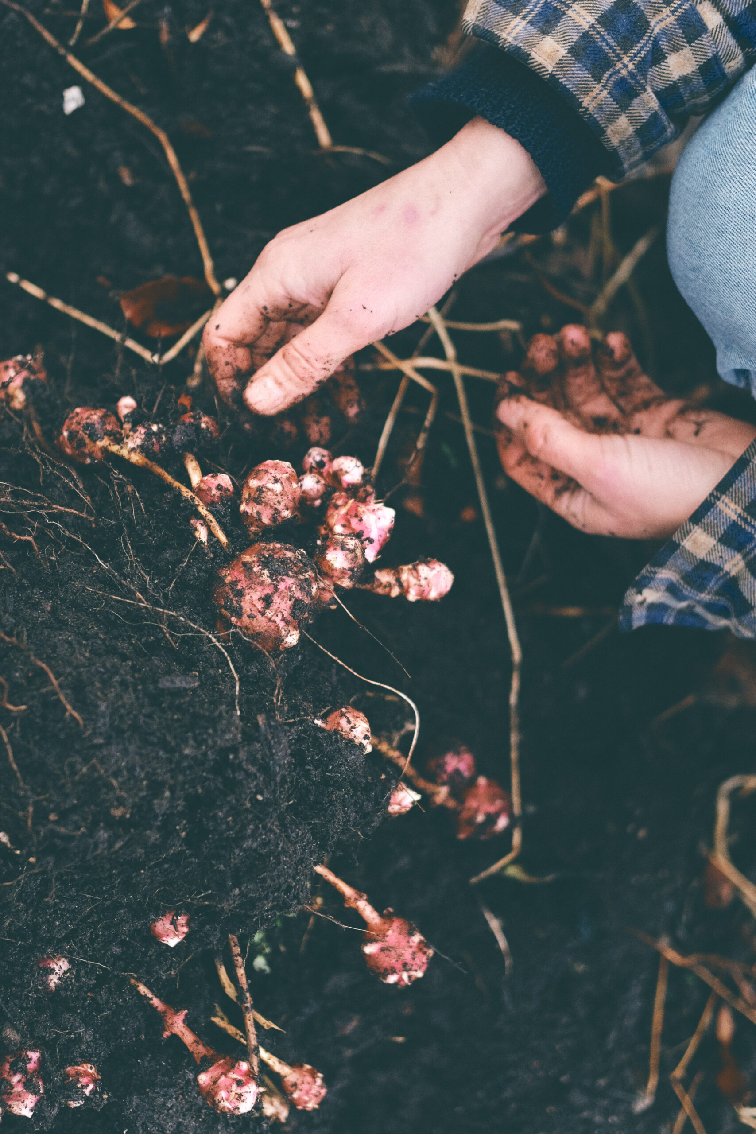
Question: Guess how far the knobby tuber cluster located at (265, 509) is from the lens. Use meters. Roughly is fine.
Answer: 0.36 meters

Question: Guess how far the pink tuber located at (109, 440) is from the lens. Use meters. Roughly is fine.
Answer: 0.37 meters

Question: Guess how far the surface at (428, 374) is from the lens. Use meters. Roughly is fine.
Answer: 0.46 meters

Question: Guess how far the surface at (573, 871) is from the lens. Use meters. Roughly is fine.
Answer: 0.47 meters

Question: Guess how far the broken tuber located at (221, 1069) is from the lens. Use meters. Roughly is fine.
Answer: 0.35 meters

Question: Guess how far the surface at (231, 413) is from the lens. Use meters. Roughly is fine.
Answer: 0.39 meters

